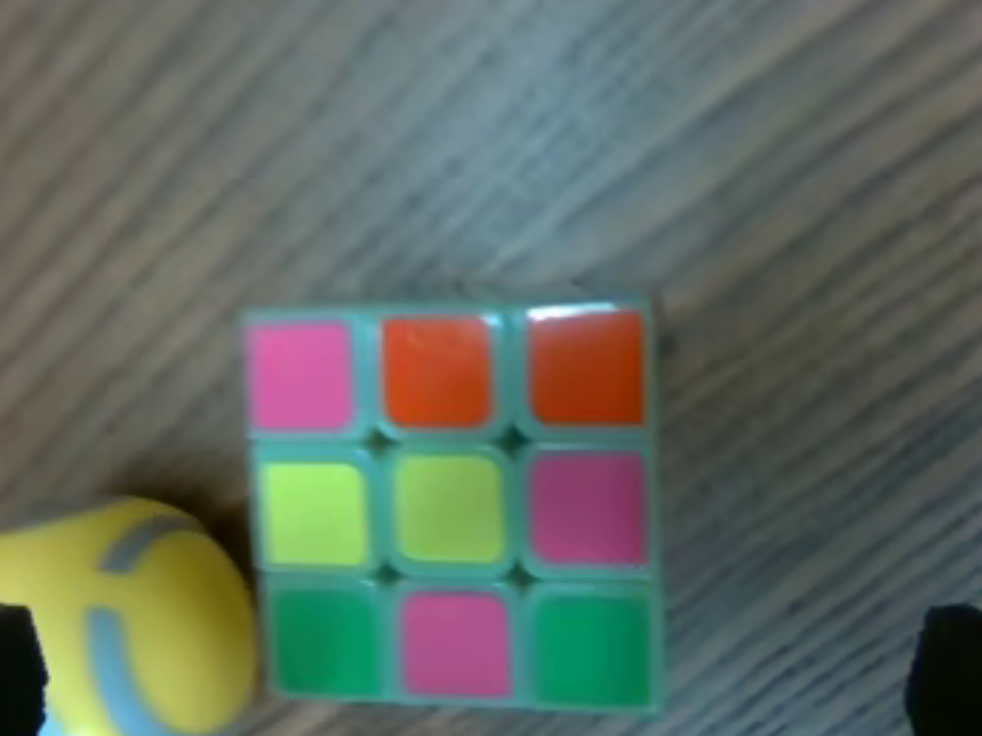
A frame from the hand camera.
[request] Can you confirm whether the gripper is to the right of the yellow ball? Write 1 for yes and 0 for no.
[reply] 1
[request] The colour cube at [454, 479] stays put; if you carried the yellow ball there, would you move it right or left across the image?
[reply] right
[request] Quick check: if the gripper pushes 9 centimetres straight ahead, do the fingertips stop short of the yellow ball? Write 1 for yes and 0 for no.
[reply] 0
